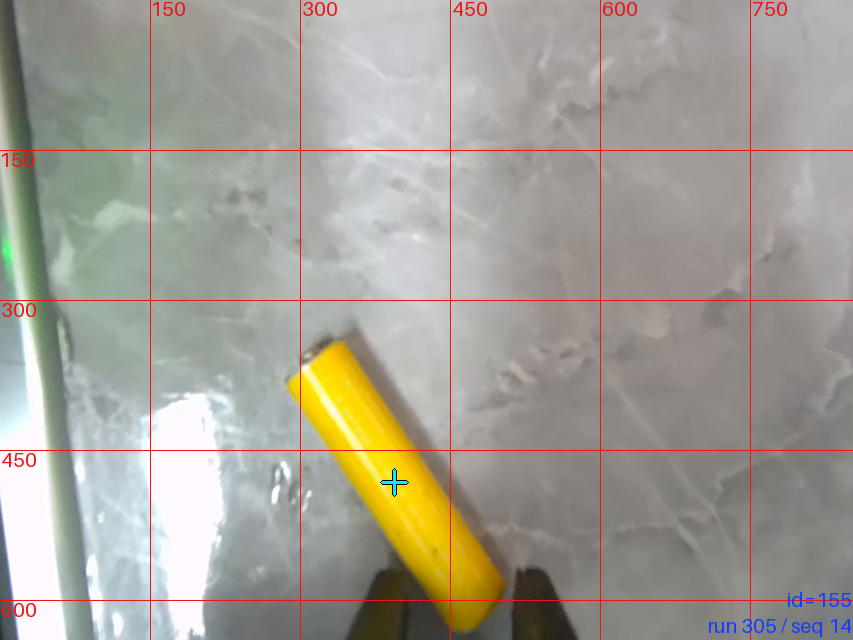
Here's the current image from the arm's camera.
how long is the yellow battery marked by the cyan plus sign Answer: Approximately 4.6 cm.
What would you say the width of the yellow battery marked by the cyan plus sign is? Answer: Approximately 1.1 cm.
